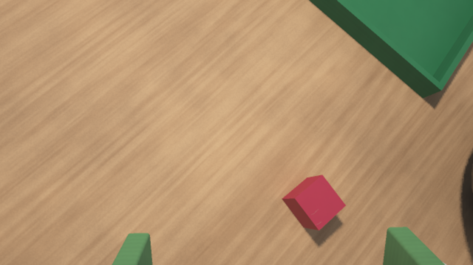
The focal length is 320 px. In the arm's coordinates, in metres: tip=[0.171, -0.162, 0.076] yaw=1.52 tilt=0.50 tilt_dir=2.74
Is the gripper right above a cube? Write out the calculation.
Cube: at (313, 203)
Where the gripper would land: (236, 236)
Gap right in the picture ≈ 0.037 m
Gap up in the picture ≈ 0.017 m
Picture right, in the arm's axes = (cos(yaw), sin(yaw)) = (cos(1.52), sin(1.52)) = (0.051, 0.999)
Picture up, in the arm's axes = (-sin(yaw), cos(yaw)) = (-0.999, 0.051)
Move = gap right × picture right + gap up × picture up = 0.037 × (0.051, 0.999) + 0.017 × (-0.999, 0.051) = (-0.015, 0.038) m
Target = tip + move = (0.171, -0.162) + (-0.015, 0.038) = (0.156, -0.124) m
Length of the move = √((-0.015)² + 0.038²) = 0.041 m
Lined up (within 0.02 m)? 0.041 ≥ 0.02, so no
